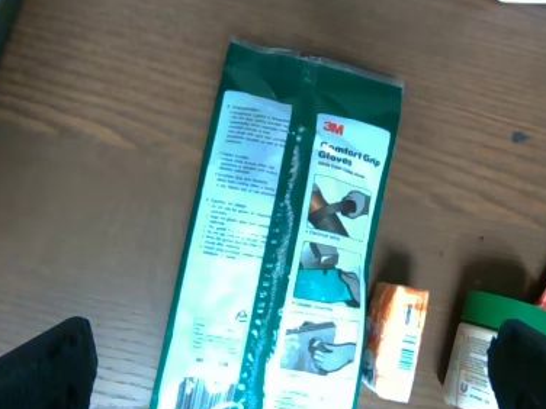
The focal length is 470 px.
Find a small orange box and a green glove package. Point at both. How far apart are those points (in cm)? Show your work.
Small orange box: at (397, 315), depth ~ 32.1 cm
Green glove package: at (259, 372), depth ~ 31.0 cm
Offset in the image plane ~ 9.9 cm
Depth offset = 32.1 - 31.0 = 1.1 cm
Straight-line distance = sqrt(offset in the image plane**2 + depth offset**2) = sqrt(9.9**2 + 1.1**2) = 10.0 cm
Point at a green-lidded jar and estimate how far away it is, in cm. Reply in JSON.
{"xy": [491, 308], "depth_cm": 34.7}
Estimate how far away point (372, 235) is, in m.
0.351
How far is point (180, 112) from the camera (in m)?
0.375
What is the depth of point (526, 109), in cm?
41.6
